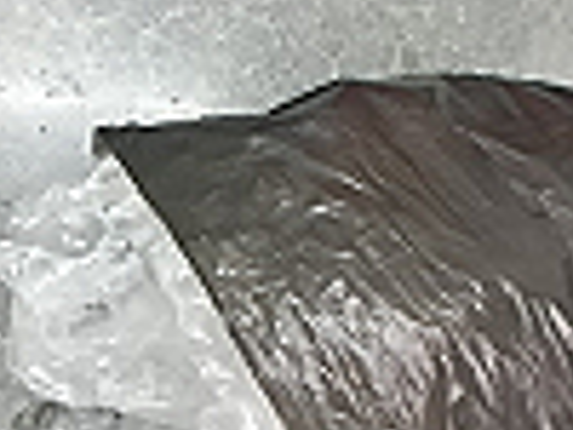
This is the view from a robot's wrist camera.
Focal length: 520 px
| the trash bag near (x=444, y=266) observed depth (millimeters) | 143 |
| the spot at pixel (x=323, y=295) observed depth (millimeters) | 131 |
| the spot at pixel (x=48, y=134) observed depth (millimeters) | 295 |
